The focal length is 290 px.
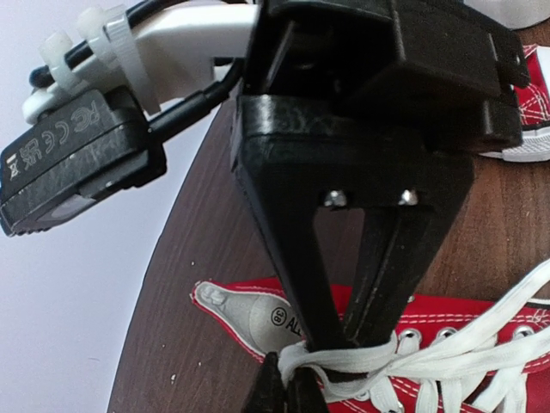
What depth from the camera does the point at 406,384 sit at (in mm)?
91

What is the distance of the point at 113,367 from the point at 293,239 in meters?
0.52

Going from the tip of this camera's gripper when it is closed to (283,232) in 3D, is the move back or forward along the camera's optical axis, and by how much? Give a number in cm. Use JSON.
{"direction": "back", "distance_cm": 2.8}

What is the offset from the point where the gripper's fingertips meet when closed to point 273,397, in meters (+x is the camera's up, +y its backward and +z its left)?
(0.005, 0.027, 0.003)

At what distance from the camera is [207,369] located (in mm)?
247

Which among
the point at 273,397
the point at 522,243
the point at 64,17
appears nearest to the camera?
the point at 273,397

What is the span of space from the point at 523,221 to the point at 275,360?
15.4 cm

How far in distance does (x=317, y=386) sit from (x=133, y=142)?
7.9 cm

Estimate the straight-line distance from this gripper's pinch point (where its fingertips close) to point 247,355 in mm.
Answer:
148

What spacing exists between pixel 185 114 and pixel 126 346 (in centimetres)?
44.4

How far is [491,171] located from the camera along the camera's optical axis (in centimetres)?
15.2

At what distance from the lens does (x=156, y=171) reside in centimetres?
7.6

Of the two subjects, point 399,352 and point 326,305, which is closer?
point 326,305

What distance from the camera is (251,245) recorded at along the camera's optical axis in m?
0.28

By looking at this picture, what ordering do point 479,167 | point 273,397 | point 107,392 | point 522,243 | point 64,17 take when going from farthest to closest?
point 107,392, point 64,17, point 479,167, point 522,243, point 273,397

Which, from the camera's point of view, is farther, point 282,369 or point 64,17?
point 64,17

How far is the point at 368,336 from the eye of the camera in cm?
8.4

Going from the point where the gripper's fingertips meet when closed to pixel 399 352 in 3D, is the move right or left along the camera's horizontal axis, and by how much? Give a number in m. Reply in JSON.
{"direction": "right", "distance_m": 0.044}

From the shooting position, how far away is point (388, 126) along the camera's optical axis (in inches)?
2.53

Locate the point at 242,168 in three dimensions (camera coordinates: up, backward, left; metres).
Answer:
(0.010, -0.062, 0.009)

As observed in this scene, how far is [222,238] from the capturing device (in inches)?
12.37

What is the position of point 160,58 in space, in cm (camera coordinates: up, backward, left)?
(4.0, -6.2, 3.1)

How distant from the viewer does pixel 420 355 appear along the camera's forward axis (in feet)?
0.30

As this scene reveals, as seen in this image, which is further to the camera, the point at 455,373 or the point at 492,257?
the point at 492,257

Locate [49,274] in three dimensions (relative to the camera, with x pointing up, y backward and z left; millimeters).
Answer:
(-91, -336, 355)

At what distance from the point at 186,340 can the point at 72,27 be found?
20.10 inches

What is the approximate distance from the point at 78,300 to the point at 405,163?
1.599ft
